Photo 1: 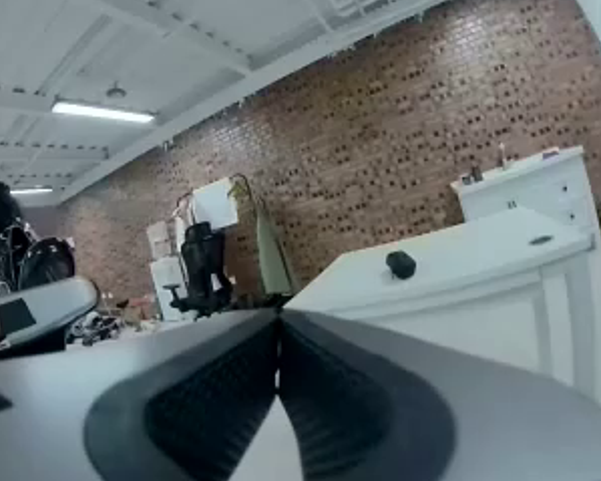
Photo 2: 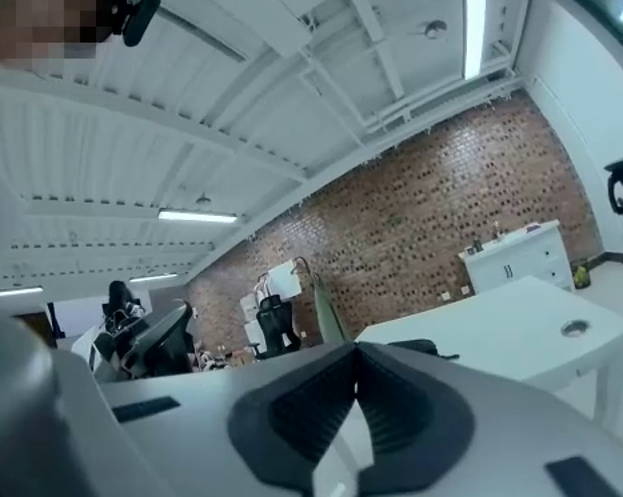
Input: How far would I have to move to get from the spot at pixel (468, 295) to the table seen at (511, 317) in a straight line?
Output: 1.91 m
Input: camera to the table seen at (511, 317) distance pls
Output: 0.36 m
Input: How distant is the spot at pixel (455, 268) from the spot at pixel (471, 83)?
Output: 2.32 m
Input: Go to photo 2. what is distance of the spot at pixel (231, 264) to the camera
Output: 4.34 m
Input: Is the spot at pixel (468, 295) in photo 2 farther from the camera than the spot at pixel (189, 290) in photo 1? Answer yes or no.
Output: no
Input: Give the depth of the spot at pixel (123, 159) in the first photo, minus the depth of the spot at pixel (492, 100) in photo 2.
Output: 2.66 m
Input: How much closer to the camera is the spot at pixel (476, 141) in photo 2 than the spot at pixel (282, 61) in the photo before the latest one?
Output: 1.16 m
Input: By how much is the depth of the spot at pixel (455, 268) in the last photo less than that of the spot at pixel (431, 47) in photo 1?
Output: 0.38 m
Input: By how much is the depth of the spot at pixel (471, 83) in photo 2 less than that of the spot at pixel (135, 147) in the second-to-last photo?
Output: 2.43 m
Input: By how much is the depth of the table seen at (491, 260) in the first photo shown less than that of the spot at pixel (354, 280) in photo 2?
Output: 1.97 m
